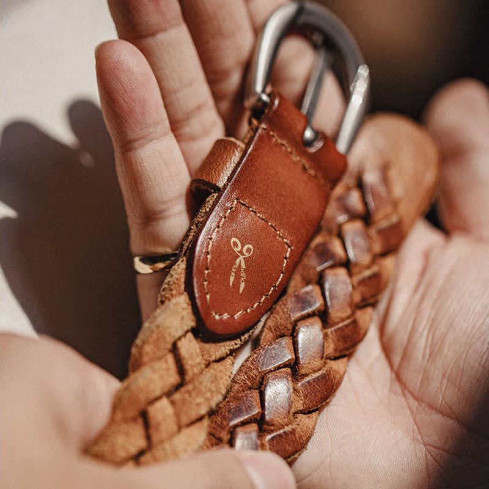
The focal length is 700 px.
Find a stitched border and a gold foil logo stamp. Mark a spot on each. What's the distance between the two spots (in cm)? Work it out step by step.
Stitched border: at (208, 260), depth ~ 15.4 cm
Gold foil logo stamp: at (239, 261), depth ~ 15.8 cm
Offset in the image plane ~ 0.7 cm
Depth offset = 15.8 - 15.4 = 0.4 cm
Distance = sqrt(offset in the image plane**2 + depth offset**2) = sqrt(0.7**2 + 0.4**2) = 0.8 cm
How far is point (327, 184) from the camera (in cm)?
18.0
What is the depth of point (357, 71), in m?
0.20
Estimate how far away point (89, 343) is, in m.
0.19
